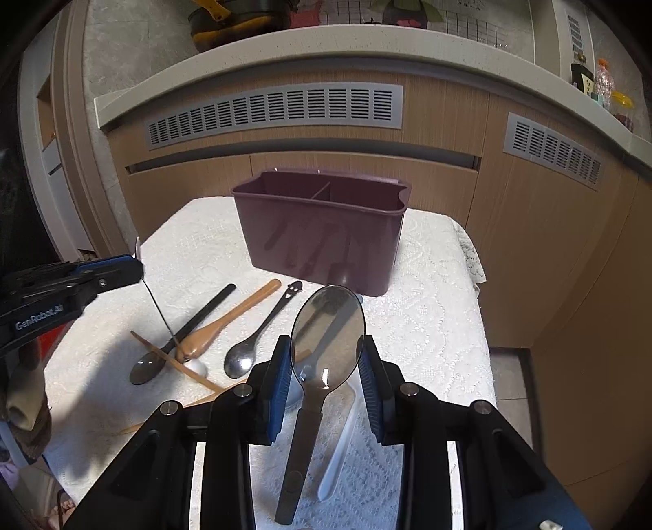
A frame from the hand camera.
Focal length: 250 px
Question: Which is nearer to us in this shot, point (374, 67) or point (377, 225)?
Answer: Point (377, 225)

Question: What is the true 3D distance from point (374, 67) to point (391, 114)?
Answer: 0.090m

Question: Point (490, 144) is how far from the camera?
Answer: 0.324m

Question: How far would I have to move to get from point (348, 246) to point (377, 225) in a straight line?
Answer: 0.040m

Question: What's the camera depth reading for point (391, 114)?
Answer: 0.345m

